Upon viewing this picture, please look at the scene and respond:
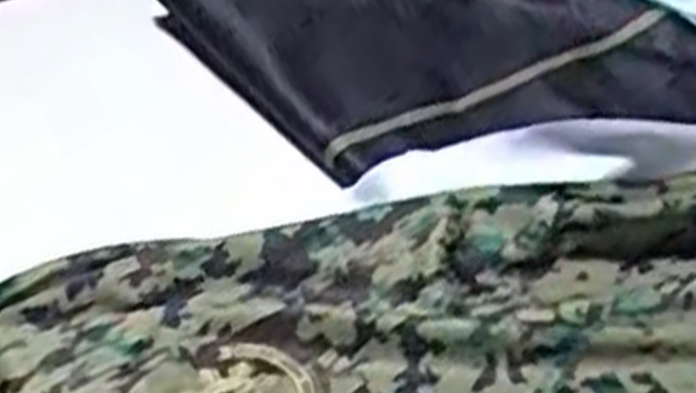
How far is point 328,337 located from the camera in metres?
0.430

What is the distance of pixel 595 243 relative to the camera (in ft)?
1.537

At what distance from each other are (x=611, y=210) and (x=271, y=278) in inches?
5.17

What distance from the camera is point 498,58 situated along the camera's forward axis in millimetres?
600

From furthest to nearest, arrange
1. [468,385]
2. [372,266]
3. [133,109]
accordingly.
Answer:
[133,109] > [372,266] > [468,385]

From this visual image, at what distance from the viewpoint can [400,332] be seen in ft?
1.398

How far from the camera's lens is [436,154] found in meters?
0.502

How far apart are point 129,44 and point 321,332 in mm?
484

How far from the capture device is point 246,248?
0.463m

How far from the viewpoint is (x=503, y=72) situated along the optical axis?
1.942 ft

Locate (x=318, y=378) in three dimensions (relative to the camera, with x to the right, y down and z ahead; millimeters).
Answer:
(-10, 62, 418)

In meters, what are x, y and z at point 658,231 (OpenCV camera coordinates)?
(0.117, 0.013, 0.472)

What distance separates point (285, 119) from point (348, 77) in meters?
0.062

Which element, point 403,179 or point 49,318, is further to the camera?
point 403,179

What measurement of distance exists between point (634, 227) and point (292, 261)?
0.426 feet

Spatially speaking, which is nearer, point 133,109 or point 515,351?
point 515,351

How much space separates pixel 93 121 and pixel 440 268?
1.718 feet

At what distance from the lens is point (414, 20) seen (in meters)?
0.618

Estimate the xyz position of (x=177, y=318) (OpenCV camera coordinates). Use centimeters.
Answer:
(-6.2, 4.4, 44.4)

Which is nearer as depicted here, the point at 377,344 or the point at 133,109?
the point at 377,344

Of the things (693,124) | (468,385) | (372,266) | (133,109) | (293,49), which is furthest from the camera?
(133,109)

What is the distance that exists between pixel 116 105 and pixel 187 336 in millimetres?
515

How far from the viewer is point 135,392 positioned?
0.414 metres
